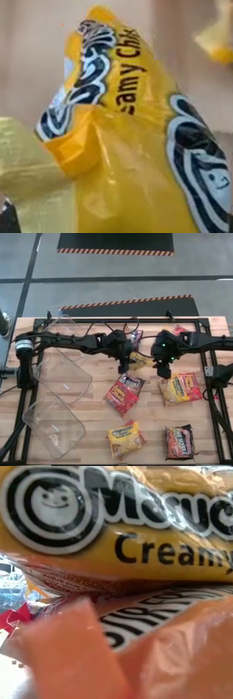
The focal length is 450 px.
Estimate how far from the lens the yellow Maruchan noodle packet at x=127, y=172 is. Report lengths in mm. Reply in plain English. About 75 millimetres from the camera.
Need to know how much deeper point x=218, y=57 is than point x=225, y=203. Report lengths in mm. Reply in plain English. Roughly 172 millimetres.
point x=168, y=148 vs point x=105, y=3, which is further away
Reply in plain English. point x=105, y=3
